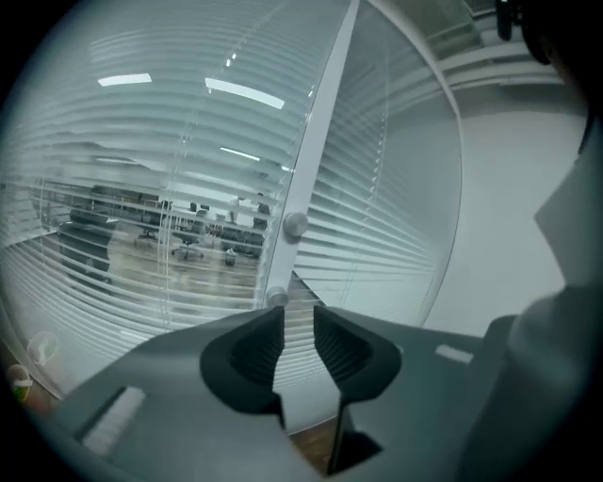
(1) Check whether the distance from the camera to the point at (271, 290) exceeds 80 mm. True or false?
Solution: true
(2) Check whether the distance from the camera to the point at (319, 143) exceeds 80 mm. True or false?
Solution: true
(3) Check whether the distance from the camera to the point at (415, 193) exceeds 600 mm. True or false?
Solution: false
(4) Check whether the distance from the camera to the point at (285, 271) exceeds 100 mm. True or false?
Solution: true
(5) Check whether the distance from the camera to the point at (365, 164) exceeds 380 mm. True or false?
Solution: false
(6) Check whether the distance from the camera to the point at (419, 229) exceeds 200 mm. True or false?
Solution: true
